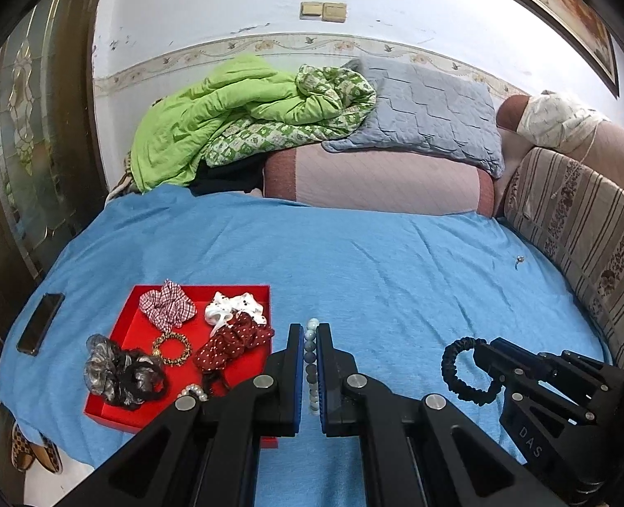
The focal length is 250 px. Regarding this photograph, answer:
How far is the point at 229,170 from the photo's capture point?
730 mm

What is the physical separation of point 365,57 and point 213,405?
97.4cm

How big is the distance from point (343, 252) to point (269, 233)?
6.85 inches

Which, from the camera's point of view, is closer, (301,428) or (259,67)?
(301,428)

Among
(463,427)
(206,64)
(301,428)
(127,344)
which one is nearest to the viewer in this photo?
(463,427)

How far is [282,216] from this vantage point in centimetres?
64.7

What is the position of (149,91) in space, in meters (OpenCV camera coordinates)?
(-0.693, -0.711, 0.758)

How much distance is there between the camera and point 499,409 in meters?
0.223

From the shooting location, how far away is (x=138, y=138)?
26.31 inches

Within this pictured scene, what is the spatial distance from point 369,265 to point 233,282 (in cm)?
26.0

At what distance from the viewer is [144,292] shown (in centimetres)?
34.4

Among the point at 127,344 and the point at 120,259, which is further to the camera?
the point at 120,259

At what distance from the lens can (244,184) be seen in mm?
760

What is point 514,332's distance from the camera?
1.105 feet

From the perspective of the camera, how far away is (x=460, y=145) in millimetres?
674

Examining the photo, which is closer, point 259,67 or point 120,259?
point 120,259

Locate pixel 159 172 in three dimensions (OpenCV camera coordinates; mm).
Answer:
(-478, -261, 663)

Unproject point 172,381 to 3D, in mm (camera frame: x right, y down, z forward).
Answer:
(-175, 157, 250)

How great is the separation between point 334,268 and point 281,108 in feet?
1.662

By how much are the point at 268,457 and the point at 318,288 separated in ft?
0.929

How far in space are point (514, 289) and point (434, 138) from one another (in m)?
0.504

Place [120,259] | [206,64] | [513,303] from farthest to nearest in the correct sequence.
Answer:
[206,64]
[120,259]
[513,303]

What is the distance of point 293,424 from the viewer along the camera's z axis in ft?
0.200
